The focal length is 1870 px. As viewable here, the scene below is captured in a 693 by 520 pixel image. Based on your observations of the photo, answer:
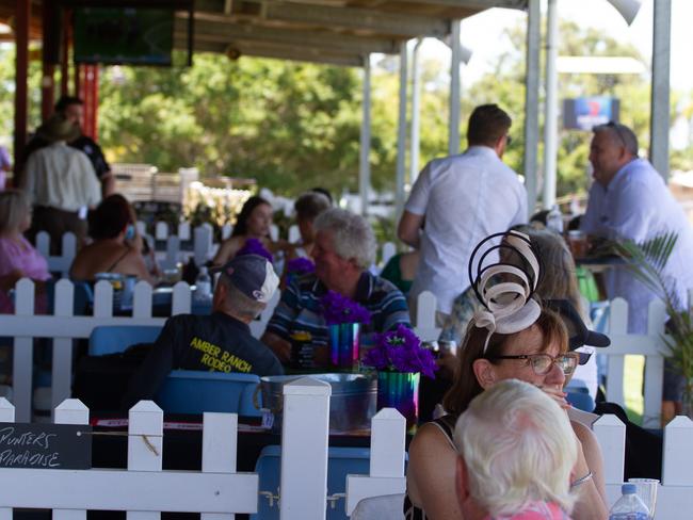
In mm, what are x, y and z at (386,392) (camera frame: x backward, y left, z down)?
(-4649, -99, 330)

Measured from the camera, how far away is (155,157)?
5199 centimetres

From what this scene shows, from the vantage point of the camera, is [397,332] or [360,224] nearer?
[397,332]

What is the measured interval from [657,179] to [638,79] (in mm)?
63458

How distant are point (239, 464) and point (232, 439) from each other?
1.15 feet

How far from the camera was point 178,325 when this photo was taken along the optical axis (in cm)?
550

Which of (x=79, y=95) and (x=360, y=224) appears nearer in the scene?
(x=360, y=224)

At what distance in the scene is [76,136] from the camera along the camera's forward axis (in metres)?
14.7

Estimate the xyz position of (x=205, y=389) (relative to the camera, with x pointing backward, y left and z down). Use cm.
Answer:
(-511, 39, 35)

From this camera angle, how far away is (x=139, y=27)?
17.0 m

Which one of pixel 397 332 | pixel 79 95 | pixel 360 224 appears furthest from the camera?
pixel 79 95

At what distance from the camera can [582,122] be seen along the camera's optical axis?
35508 millimetres

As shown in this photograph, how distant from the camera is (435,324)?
757cm

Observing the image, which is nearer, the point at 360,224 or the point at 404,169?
the point at 360,224

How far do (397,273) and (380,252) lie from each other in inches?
432

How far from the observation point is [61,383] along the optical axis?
7118mm

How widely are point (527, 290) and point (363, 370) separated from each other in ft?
3.87

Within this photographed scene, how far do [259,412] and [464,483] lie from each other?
95.8 inches

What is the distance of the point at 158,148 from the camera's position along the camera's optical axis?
173 feet

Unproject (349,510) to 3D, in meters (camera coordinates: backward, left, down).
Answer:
(-3.87, -0.01, 0.52)

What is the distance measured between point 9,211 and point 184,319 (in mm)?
3593

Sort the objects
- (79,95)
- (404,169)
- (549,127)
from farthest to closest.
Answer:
(79,95) → (404,169) → (549,127)

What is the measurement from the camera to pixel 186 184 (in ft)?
116
